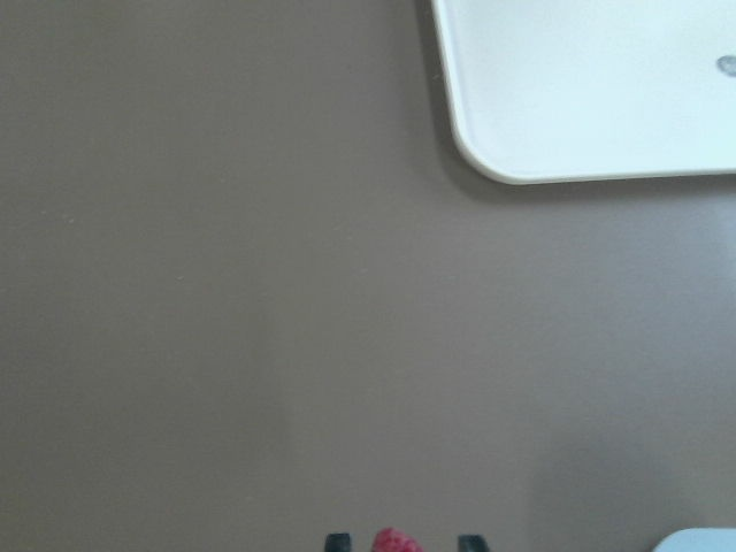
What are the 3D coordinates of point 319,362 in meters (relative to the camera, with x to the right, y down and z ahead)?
(-0.023, 0.039, 0.249)

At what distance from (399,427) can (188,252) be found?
0.422 feet

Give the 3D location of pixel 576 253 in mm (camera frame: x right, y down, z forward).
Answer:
(112, -14, 288)

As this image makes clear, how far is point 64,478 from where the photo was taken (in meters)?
0.218

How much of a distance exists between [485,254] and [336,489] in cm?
13.7

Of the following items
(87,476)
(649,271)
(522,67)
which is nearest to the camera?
(87,476)

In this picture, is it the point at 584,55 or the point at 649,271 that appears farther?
the point at 584,55

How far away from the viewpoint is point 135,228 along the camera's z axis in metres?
0.252

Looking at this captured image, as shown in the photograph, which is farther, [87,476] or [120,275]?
[120,275]

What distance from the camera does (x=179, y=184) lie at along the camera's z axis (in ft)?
0.859

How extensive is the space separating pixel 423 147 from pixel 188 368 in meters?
0.165

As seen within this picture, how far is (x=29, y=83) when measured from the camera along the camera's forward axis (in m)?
0.264

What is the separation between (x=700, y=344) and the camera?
0.286 meters

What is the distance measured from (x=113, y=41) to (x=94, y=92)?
3.2 centimetres

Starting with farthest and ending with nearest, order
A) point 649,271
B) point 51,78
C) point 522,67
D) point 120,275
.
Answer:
point 522,67
point 649,271
point 51,78
point 120,275

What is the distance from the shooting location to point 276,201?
268 millimetres

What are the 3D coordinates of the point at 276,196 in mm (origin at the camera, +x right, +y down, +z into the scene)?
(-46, -42, 269)

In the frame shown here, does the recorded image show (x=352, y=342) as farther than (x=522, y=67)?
No

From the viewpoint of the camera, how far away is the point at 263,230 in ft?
0.861

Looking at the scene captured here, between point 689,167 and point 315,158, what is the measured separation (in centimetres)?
21.6

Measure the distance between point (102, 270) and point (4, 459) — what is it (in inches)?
3.41

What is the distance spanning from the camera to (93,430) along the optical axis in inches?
8.86

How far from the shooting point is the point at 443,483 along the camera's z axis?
0.243 meters
